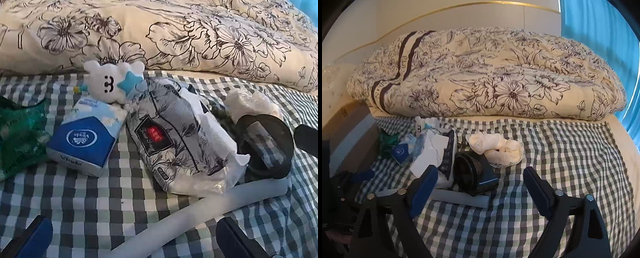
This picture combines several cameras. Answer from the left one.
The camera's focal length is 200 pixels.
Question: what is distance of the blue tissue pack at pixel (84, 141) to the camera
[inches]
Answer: I'd estimate 5.9 in.

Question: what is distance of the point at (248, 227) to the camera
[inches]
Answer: I'd estimate 5.5 in.

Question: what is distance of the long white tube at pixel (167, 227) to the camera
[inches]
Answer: I'd estimate 4.8 in.

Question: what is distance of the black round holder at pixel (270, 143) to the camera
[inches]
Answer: I'd estimate 6.5 in.

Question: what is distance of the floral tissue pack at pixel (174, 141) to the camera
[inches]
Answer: I'd estimate 6.3 in.

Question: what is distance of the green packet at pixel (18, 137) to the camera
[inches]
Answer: I'd estimate 5.3 in.

